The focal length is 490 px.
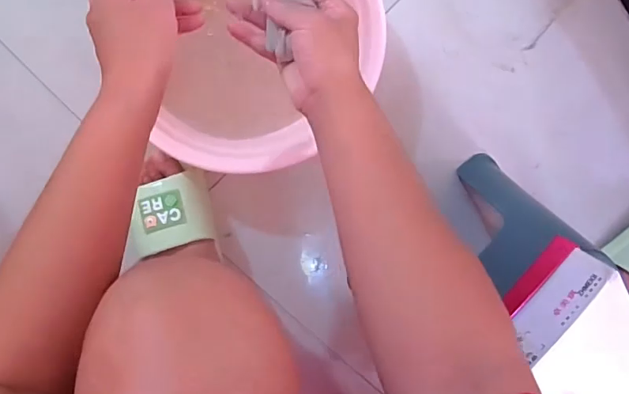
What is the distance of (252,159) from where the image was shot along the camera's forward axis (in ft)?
1.838

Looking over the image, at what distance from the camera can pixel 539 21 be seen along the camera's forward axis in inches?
27.17

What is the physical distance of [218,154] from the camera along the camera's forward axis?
55.1 centimetres

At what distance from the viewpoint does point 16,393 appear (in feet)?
0.740

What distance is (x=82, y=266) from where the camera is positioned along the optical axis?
0.267 m

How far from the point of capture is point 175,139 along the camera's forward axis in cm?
54.4

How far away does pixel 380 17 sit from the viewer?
534mm

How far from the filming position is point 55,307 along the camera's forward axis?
25.3 cm

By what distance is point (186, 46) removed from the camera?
0.568 m

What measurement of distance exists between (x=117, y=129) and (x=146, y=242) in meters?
0.316

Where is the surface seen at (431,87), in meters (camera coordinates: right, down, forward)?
(0.173, -0.155, 0.679)

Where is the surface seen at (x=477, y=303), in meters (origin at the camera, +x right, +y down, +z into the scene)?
(0.095, 0.060, 0.264)

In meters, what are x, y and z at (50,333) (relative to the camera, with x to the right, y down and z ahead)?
(-0.151, 0.082, 0.246)
